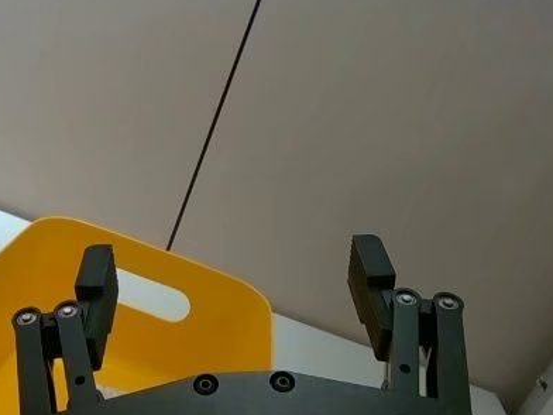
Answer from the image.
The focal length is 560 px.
Kindly provide the distance between the spot at (548, 140) and the spot at (257, 134). Measure in cm. Just the number.
28.6

In this picture, how far from the camera is the spot at (336, 82), in cm? Just the number.
55.3

Tell me how far into the scene the spot at (548, 140) sits, measured from the camera. Measure in cm. Just the number.
57.3

From where this photo was taken, how far away is the spot at (257, 134), in cm? Just the number.
58.2

quick q: the spot at (398, 3) farther from cam than the spot at (229, 171)? Answer yes or no.
no

what is distance of the spot at (443, 240) to the camera
Measure in cm. Just the number.
63.1

